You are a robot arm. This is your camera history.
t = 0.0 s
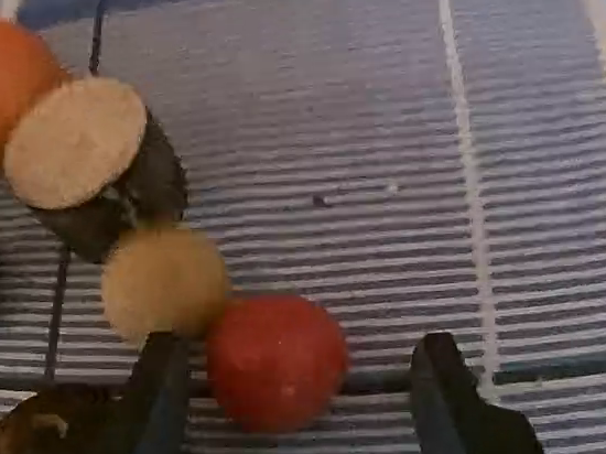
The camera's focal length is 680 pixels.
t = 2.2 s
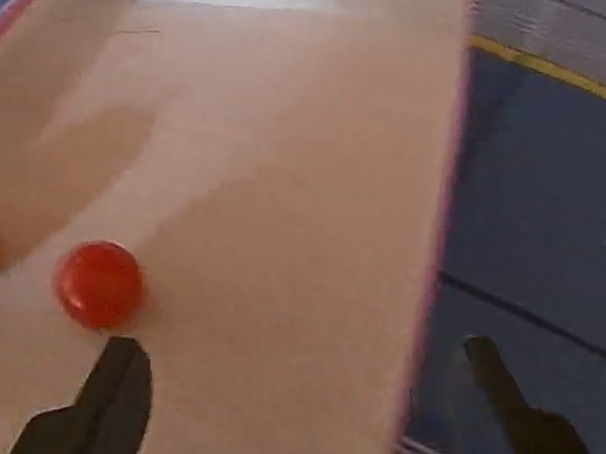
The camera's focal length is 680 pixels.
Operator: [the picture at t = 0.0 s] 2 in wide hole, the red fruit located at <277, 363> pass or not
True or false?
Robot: True
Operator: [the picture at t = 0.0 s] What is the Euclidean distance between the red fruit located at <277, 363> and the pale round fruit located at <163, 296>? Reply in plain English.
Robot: Straight line: 1.0 in.
